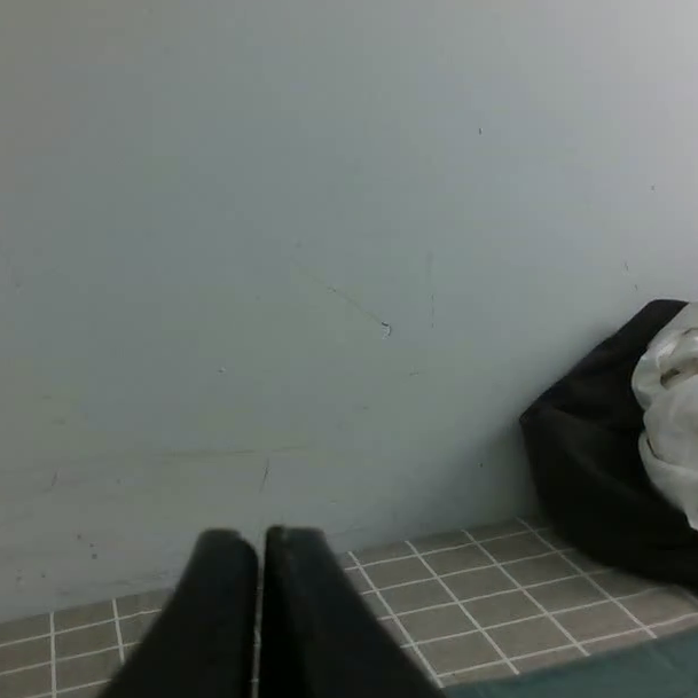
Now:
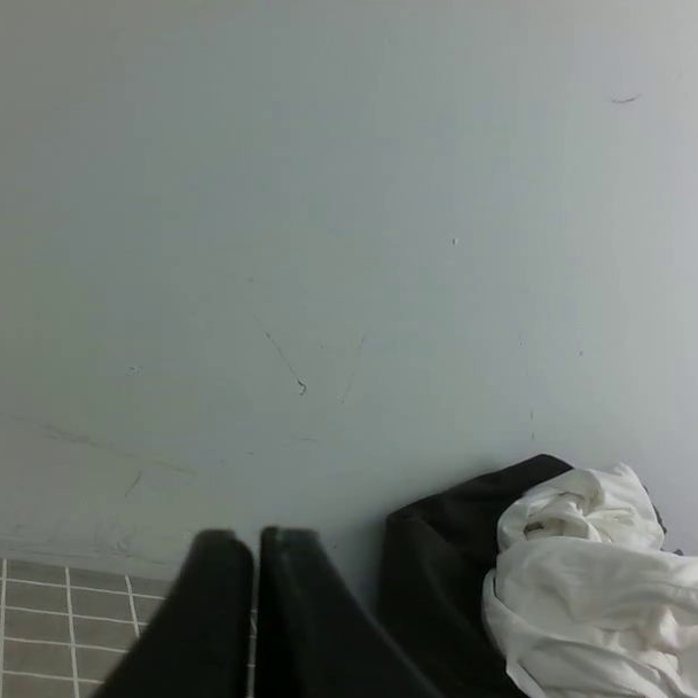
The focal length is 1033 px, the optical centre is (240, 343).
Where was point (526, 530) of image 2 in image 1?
[662, 380]
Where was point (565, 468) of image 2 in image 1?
[679, 305]
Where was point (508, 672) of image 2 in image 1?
[692, 525]
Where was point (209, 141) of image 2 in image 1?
[205, 132]
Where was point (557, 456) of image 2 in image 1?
[667, 297]
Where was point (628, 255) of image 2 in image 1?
[661, 73]
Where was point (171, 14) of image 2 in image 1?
[123, 29]
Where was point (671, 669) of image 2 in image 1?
out of view
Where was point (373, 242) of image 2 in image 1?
[400, 163]
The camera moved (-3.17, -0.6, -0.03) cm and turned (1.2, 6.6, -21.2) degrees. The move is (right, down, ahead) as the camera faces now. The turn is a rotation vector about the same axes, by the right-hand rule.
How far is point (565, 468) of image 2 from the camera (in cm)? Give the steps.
Same point in image 1: (679, 305)
Lens distortion: small
Without the rotation = (679, 305) rotated by (-1.2, -6.6, 21.2) degrees = (528, 461)
Disparity in x = 528 - 565 = -37 px
Pixels from centre = 528 - 240 = 288 px
Depth = (focal length * move right - pixels from centre * move ahead) / disparity = (1033 * (-3.17) - 288 * (-0.03)) / (-37) = (-3274.61 - (-8.64)) / (-37) = -3265.97 / (-37) = 88.3 cm
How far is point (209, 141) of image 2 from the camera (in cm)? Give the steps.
Same point in image 1: (205, 132)
Lens distortion: small
Without the rotation = (205, 132) rotated by (-1.2, -6.6, 21.2) degrees = (163, 133)
Disparity in x = 163 - 209 = -46 px
Pixels from centre = 163 - 240 = -77 px
Depth = (focal length * move right - pixels from centre * move ahead) / disparity = (1033 * (-3.17) - (-77) * (-0.03)) / (-46) = (-3274.61 - 2.31) / (-46) = -3276.92 / (-46) = 71.2 cm
